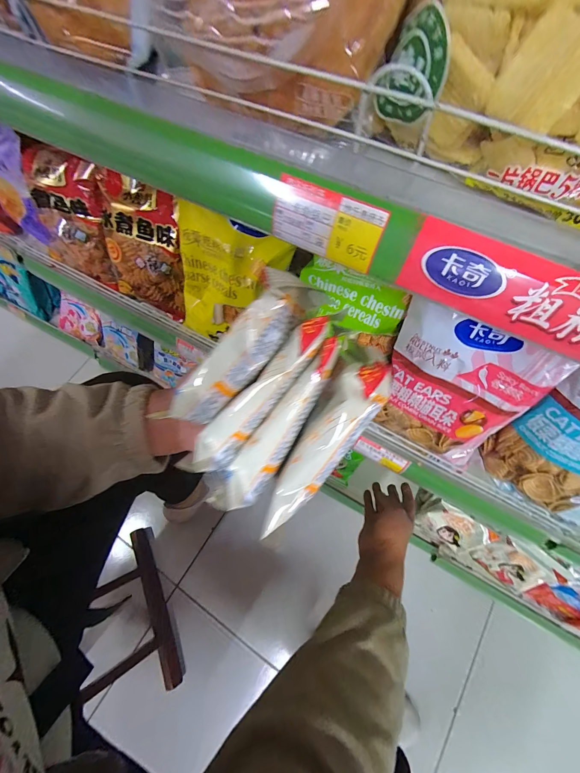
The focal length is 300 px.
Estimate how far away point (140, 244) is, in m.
0.39
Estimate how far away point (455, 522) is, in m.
0.52
